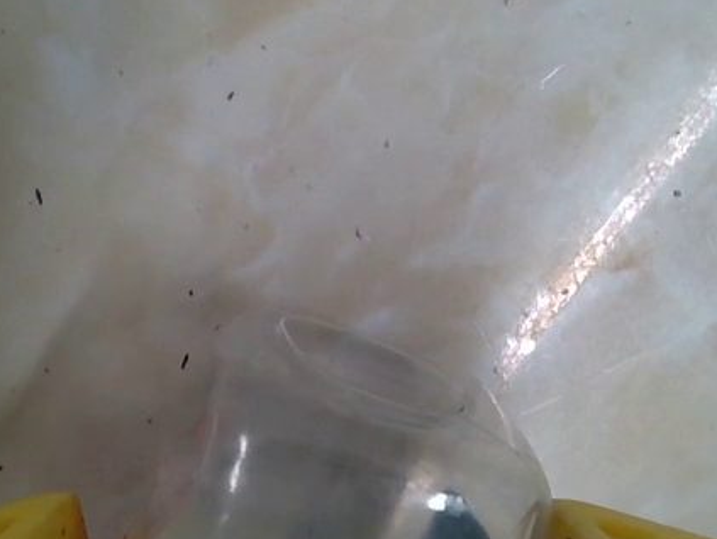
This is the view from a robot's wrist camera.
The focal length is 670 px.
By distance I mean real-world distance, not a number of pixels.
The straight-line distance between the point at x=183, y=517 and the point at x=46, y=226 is 6.1 cm.
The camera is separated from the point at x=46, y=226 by 11.6 cm.
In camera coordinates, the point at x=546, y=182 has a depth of 12.3 cm.
